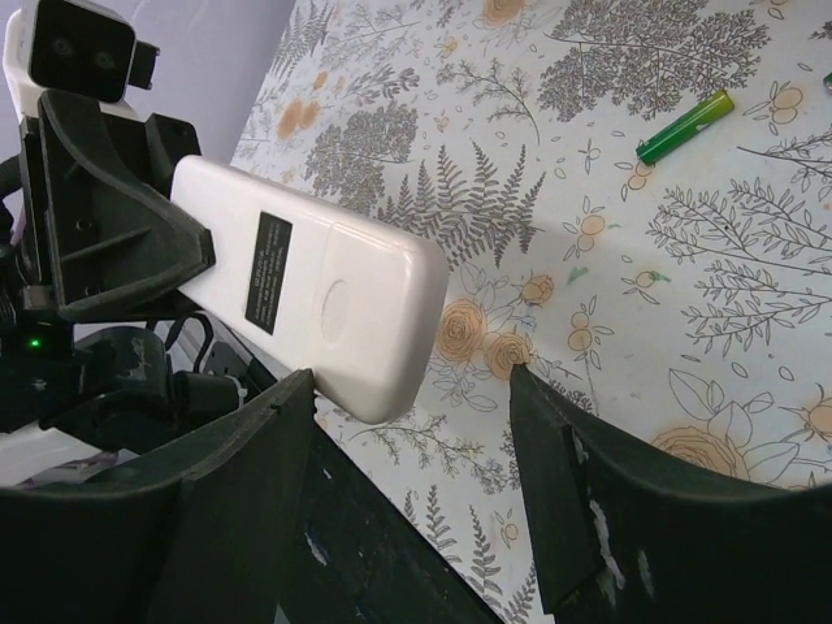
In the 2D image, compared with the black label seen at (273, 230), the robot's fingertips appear lower.
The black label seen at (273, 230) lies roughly 64mm from the fingertips.
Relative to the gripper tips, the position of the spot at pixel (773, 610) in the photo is lower.
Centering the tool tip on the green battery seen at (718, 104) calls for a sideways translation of 136mm to the right.
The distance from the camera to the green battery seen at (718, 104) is 226mm.
